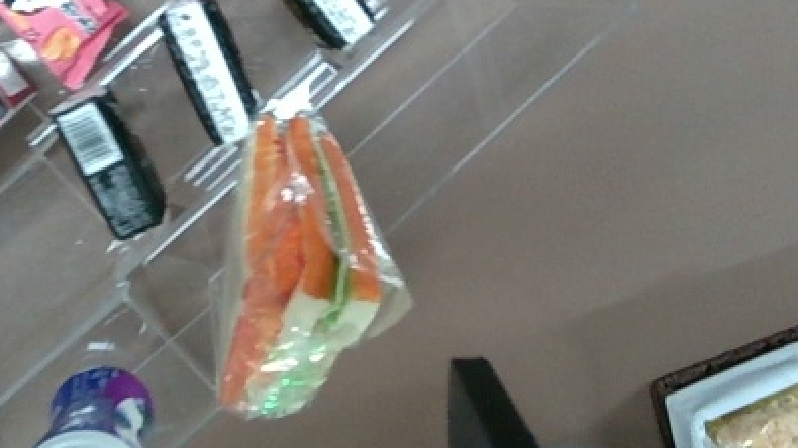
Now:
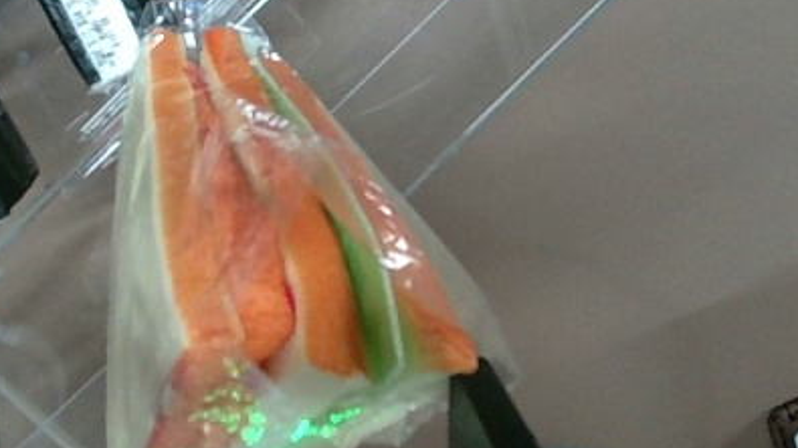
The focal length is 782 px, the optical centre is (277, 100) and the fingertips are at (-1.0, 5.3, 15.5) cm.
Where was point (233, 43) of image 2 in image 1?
[303, 127]
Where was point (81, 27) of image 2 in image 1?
[214, 112]
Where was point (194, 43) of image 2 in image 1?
[282, 126]
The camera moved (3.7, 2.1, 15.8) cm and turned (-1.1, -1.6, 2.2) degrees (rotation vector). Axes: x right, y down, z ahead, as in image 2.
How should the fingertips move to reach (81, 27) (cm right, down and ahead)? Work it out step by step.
Match in image 1: (214, 112)
Lens distortion: small
With the camera's turn undone = (214, 112) rotated by (1.1, 1.6, -2.2) degrees = (236, 99)
Disparity in x = 236 - 81 = 155 px
Pixels from centre = 236 - 277 = -41 px
Depth = (focal length * move right - pixels from centre * move ahead) / disparity = (782 * 3.7 - (-41) * 15.8) / 155 = (2893.4 - (-647.8)) / 155 = 3541.2 / 155 = 22.8 cm
Right of the camera = (x - centre x) * depth / focal length = (81 - 277) * 22.8 / 782 = -5.7 cm
Down from the camera = (y - centre y) * depth / focal length = (27 - 100) * 22.8 / 782 = -2.1 cm
From the fingertips = (right, down, depth) - fingertips = (-5.7, -2.1, 22.8) - (-1.0, 5.3, 15.5) = (-4.7, -7.4, 7.3) cm
Between the fingers? no
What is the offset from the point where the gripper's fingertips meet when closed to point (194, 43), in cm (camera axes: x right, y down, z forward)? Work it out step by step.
Match in image 1: (282, 126)
Lens distortion: small
With the camera's turn undone = (282, 126) rotated by (1.1, 1.6, -2.2) degrees = (305, 110)
Disparity in x = 305 - 194 = 111 px
Pixels from centre = 305 - 277 = 28 px
Depth = (focal length * move right - pixels from centre * move ahead) / disparity = (782 * 3.7 - 28 * 15.8) / 111 = (2893.4 - 442.4) / 111 = 2451 / 111 = 22.1 cm
Right of the camera = (x - centre x) * depth / focal length = (194 - 277) * 22.1 / 782 = -2.3 cm
Down from the camera = (y - centre y) * depth / focal length = (43 - 100) * 22.1 / 782 = -1.6 cm
From the fingertips = (right, down, depth) - fingertips = (-2.3, -1.6, 22.1) - (-1.0, 5.3, 15.5) = (-1.3, -6.9, 6.6) cm
Between the fingers? no
